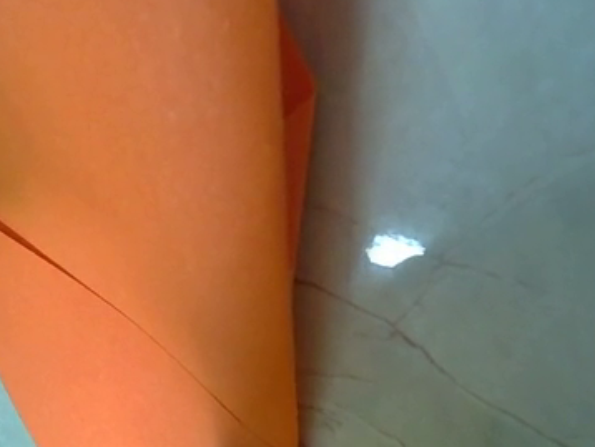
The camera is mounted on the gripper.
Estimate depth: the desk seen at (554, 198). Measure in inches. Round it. 2 in
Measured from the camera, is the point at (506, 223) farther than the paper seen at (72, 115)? No
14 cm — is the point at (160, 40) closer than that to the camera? Yes
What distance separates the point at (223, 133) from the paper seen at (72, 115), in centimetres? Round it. 2 cm
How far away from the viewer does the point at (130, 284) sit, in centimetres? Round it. 8 cm
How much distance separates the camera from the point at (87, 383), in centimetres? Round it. 10 cm
